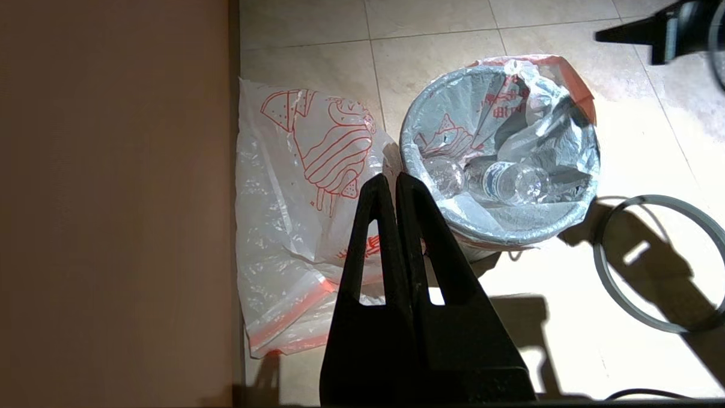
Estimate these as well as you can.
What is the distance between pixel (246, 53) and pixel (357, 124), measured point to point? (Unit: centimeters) 44.3
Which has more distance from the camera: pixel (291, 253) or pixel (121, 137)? pixel (291, 253)
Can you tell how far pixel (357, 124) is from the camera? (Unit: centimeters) 60.6
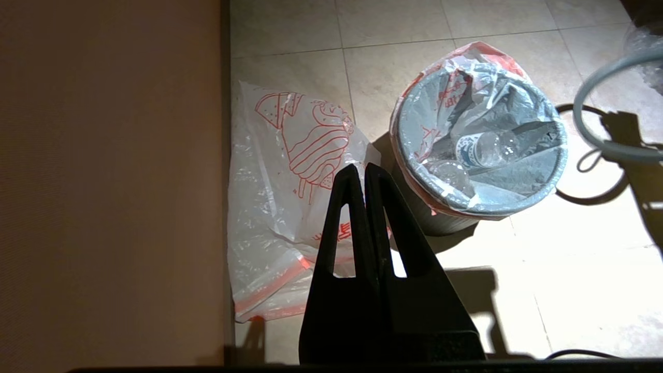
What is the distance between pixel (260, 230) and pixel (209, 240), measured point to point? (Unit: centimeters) 12.6
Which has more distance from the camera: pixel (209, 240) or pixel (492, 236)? pixel (492, 236)
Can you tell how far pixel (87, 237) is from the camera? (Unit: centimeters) 22.7
